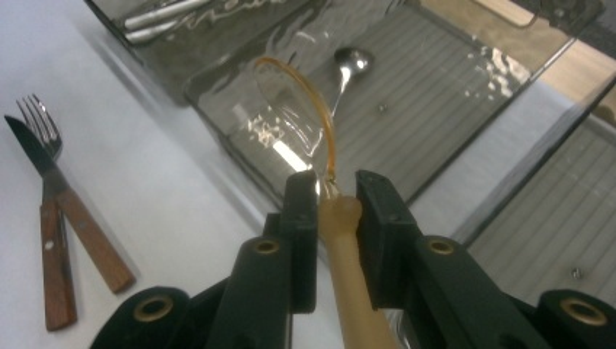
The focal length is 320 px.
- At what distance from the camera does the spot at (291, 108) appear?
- 28.0 centimetres
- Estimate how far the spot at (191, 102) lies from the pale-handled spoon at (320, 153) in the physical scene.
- 10.9 centimetres
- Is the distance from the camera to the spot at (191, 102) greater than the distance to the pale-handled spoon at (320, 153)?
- no
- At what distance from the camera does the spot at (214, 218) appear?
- 24.9 centimetres
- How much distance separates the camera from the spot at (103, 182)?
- 26.5 centimetres
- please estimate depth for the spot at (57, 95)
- 30.2 centimetres
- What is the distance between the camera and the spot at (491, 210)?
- 24.0 centimetres
